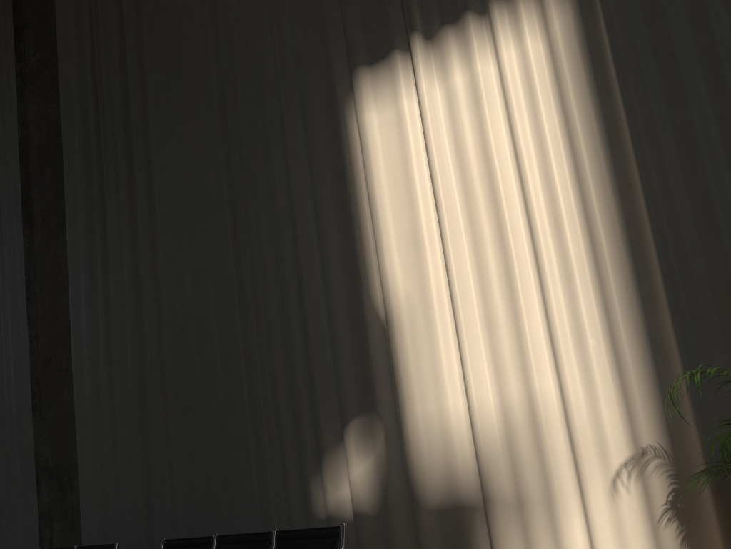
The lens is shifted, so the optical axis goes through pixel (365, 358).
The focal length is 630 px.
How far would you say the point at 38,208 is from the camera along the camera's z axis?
8.08m

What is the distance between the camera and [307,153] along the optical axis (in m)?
5.61

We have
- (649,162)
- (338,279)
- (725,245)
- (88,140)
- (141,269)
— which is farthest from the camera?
(88,140)

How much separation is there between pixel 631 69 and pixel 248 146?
3334 millimetres

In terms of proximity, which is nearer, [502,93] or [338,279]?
[502,93]

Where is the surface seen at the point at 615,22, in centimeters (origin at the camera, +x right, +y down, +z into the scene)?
(167, -225, 420)

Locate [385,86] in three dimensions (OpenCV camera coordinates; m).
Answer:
(0.16, -2.23, 5.13)

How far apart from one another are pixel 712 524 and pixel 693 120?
243 cm

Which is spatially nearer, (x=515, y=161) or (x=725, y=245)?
(x=725, y=245)

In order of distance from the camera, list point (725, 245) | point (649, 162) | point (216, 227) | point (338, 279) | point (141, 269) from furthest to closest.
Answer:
point (141, 269) → point (216, 227) → point (338, 279) → point (649, 162) → point (725, 245)

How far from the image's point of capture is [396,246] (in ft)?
16.3

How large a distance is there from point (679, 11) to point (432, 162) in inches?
71.6

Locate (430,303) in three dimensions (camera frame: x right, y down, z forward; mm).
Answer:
(489, -423, 4749)

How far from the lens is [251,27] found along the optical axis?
6002 mm

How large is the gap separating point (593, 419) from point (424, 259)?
5.62 feet

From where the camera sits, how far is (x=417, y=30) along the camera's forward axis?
492 cm

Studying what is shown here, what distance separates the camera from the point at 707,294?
3782mm

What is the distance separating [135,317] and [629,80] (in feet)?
16.5

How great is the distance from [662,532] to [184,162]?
537 centimetres

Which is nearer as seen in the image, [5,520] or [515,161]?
[515,161]

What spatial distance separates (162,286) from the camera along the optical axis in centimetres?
647

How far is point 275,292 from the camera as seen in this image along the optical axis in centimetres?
563

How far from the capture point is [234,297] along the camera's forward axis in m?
5.78
